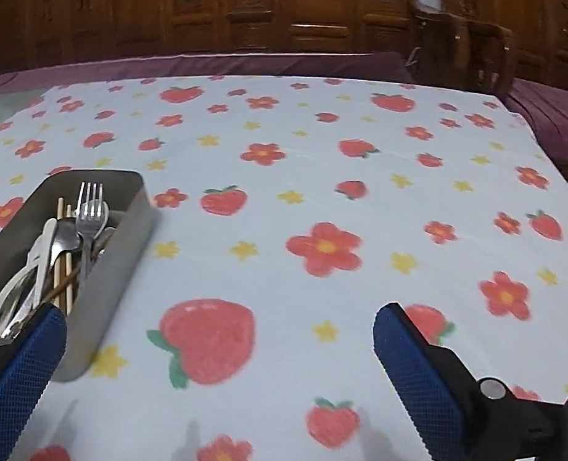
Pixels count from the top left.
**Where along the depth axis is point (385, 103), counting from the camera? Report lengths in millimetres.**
615

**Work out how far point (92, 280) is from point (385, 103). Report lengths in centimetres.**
54.7

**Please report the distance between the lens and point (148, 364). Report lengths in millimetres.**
256

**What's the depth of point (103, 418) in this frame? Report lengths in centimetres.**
21.8

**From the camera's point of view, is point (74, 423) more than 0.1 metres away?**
yes

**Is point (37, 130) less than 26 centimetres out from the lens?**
no

